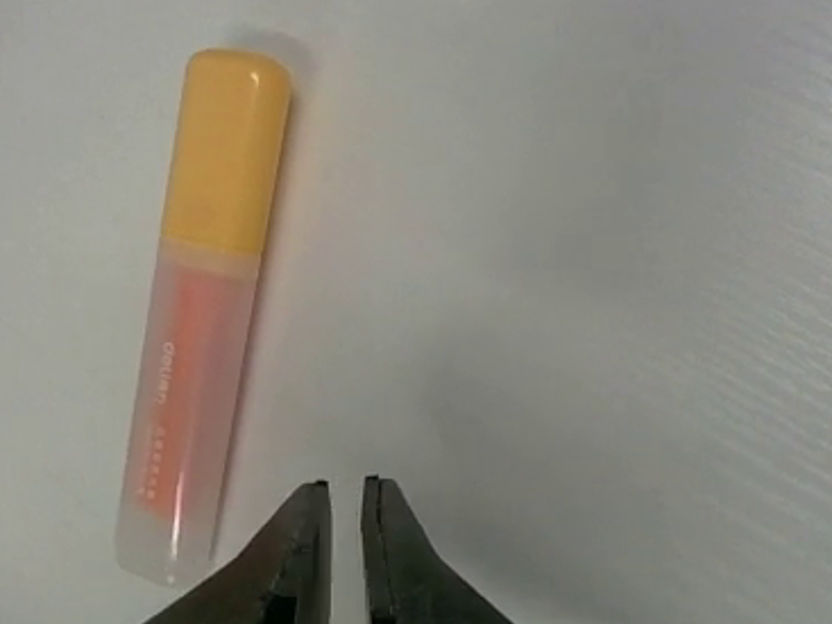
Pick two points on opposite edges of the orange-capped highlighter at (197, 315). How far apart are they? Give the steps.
Physical size ≈ 2.1 cm
Edges: (151, 308), (247, 324)
Size in the image = √((247 - 151)² + (324 - 308)²) = 97 px
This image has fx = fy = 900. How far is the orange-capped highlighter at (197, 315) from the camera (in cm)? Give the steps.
Distance = focal length · physical size / size in the image = 900 · 2.1 / 97 = 19.5 cm
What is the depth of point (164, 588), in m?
0.10
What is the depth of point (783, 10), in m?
0.16
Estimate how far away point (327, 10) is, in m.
0.19
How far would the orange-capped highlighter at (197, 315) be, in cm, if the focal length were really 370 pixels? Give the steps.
Distance = focal length · physical size / size in the image = 370 · 2.1 / 97 = 8.0 cm
